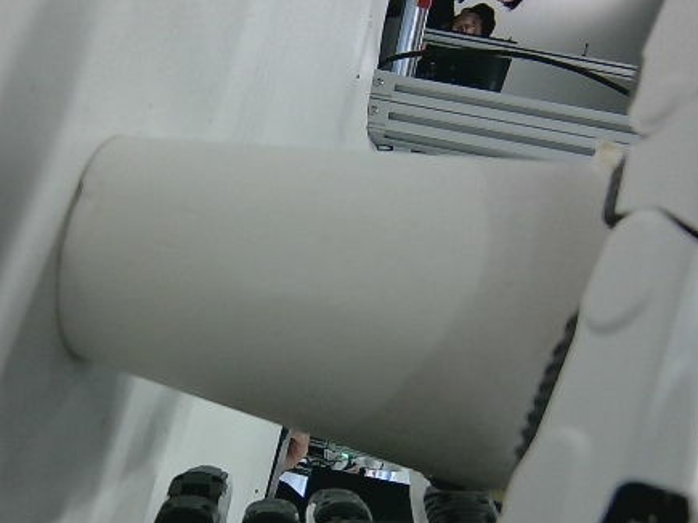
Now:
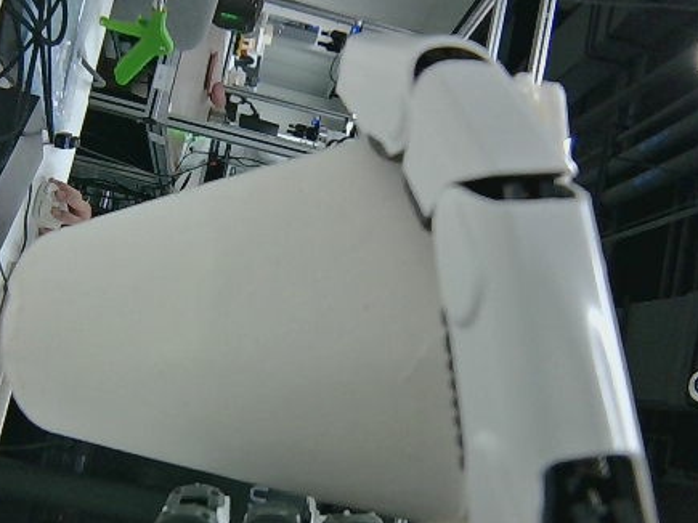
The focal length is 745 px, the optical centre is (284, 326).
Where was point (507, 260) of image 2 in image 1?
moved
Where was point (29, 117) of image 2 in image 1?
hidden
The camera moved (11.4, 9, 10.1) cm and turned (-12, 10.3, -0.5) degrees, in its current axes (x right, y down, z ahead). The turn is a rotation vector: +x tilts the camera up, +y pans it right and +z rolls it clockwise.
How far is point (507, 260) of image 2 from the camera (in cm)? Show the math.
In image 1: it moved, so can't triangulate
Estimated depth ~ 8.4 cm
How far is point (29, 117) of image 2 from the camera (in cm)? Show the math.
In image 1: hidden, so can't triangulate
Estimated depth ~ 72.0 cm
